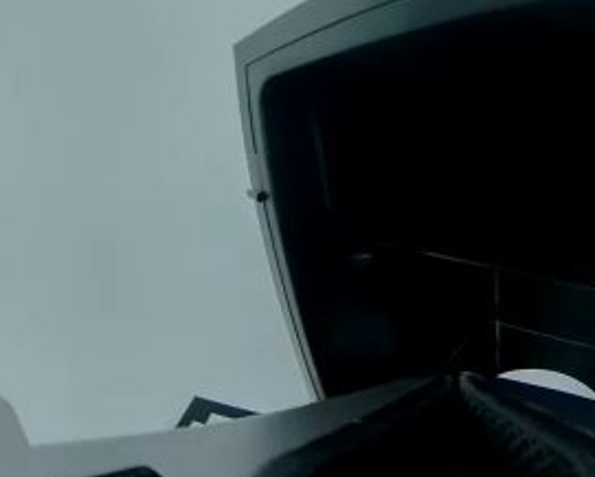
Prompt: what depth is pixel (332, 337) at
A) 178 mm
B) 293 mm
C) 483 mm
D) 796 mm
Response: B

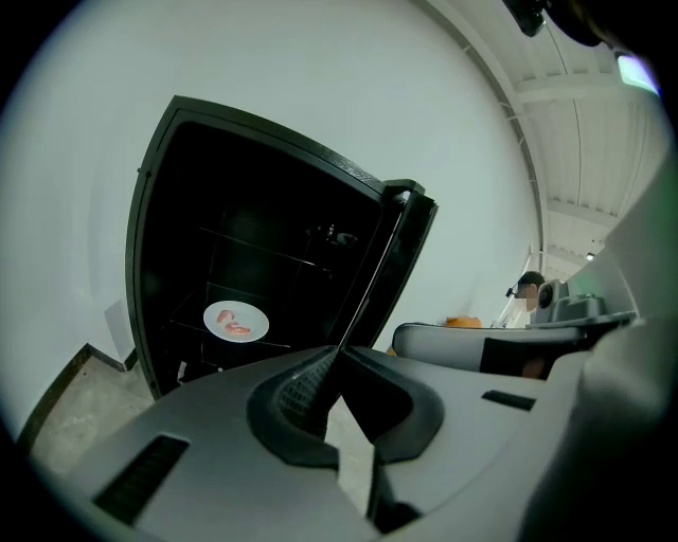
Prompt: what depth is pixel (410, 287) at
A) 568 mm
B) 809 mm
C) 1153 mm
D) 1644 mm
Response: B

